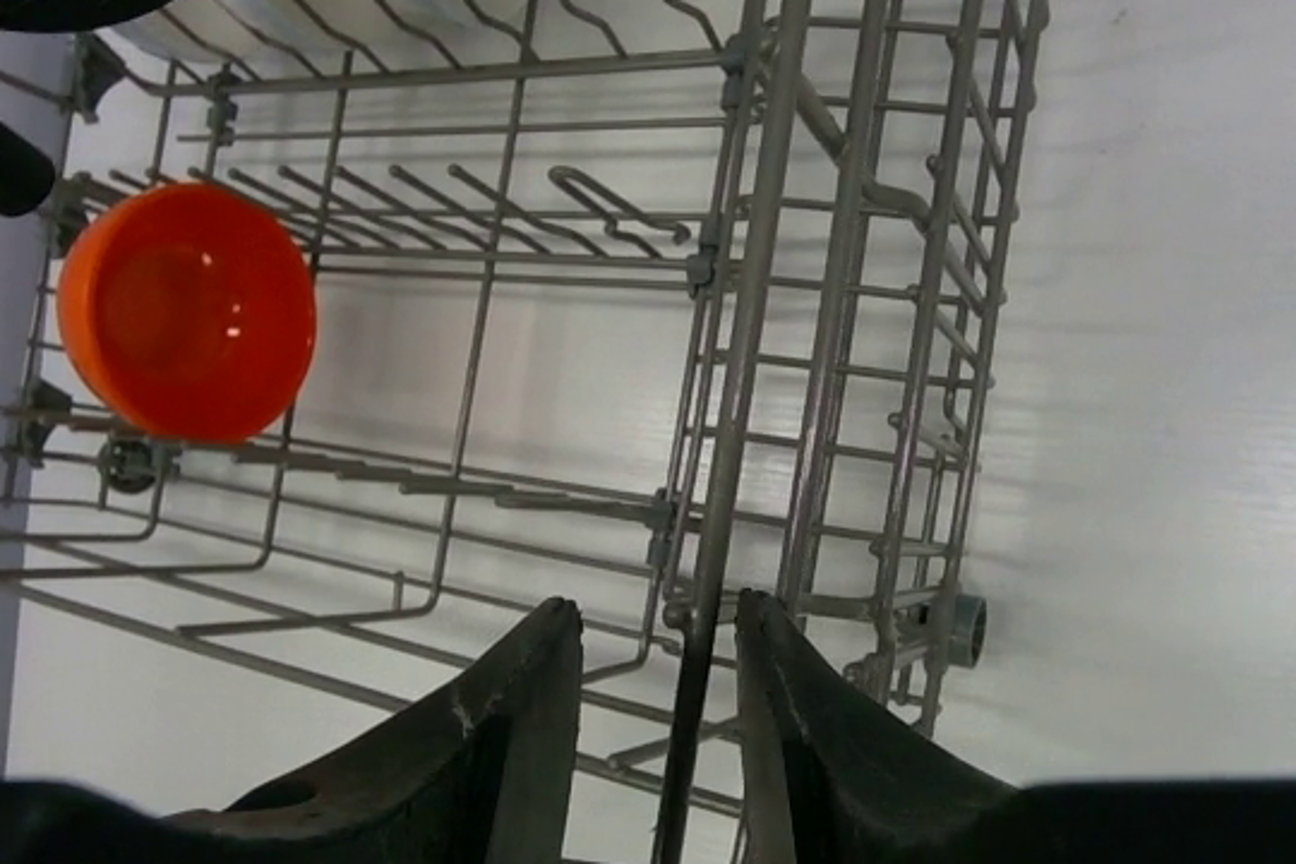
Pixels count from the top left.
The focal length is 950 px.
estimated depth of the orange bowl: 42.6 centimetres
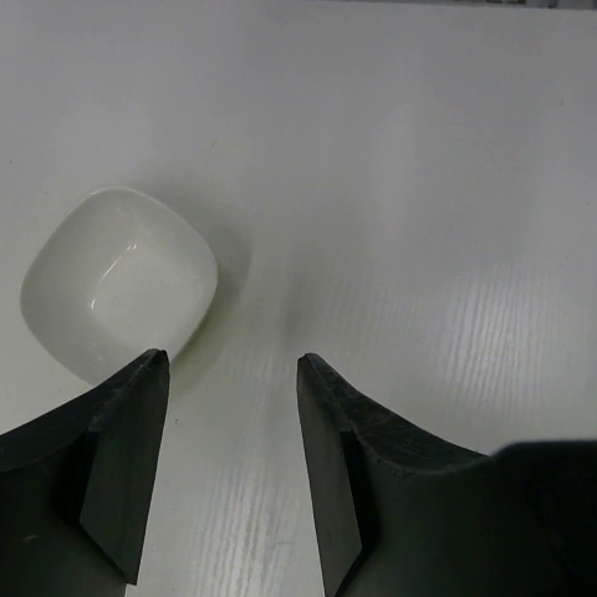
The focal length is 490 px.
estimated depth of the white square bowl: 30.7 centimetres
